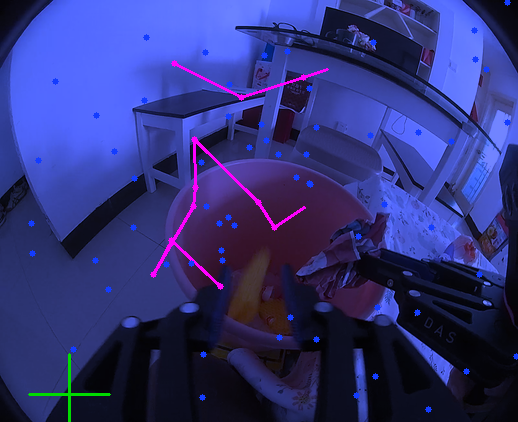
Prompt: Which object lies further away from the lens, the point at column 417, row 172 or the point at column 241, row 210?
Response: The point at column 417, row 172

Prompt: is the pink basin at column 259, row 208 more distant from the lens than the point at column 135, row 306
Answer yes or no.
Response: No

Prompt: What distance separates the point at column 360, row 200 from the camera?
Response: 37.9cm

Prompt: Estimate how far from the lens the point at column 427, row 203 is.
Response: 49.5cm

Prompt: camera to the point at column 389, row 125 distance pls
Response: 120.0cm

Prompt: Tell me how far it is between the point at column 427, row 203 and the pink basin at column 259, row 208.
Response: 61.1cm

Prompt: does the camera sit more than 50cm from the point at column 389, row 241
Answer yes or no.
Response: No

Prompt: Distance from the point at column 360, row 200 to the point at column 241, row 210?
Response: 26.1cm

